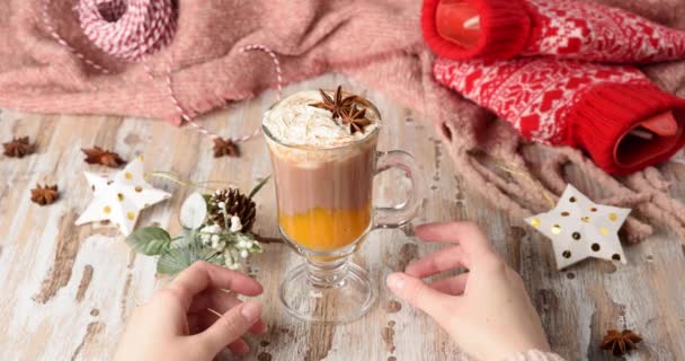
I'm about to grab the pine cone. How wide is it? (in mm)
about 35 mm
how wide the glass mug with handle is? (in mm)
about 95 mm
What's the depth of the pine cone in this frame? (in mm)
about 849 mm
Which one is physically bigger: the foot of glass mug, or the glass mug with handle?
the glass mug with handle
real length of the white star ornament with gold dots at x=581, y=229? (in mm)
about 71 mm
